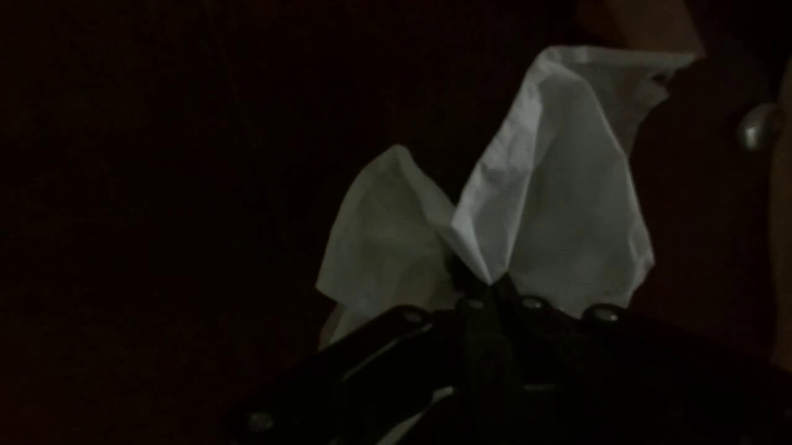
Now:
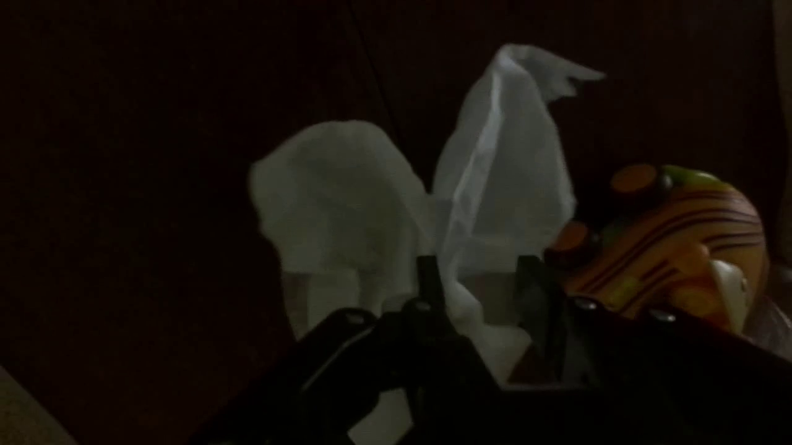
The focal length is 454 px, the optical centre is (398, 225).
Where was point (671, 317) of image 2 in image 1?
on the gripper
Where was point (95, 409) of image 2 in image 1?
out of view
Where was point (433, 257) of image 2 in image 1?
moved
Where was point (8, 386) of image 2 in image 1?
out of view
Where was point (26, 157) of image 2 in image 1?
out of view
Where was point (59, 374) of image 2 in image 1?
out of view
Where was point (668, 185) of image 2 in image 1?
hidden
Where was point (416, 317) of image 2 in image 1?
on the gripper
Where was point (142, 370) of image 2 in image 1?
out of view
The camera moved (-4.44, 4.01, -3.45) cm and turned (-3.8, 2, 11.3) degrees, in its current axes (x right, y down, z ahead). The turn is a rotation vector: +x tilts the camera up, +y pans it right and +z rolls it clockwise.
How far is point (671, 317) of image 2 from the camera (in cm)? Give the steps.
Same point in image 1: it moves with the camera, so can't triangulate
Depth ≈ 11.7 cm
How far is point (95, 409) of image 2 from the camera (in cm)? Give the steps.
Same point in image 1: out of view, so can't triangulate
Depth ≈ 19.0 cm
